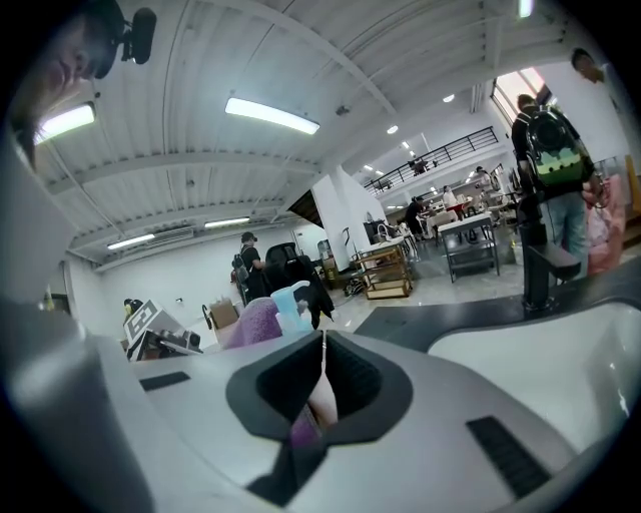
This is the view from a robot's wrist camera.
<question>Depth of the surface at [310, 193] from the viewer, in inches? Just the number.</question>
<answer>162.4</answer>
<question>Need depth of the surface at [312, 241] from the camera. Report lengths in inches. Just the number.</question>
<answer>214.6</answer>
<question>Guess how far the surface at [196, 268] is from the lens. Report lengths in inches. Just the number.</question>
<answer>141.6</answer>
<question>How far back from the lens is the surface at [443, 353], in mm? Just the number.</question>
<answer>198</answer>
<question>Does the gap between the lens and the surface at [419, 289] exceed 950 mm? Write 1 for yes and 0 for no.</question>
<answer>1</answer>
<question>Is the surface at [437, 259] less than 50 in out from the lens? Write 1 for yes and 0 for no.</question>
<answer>0</answer>
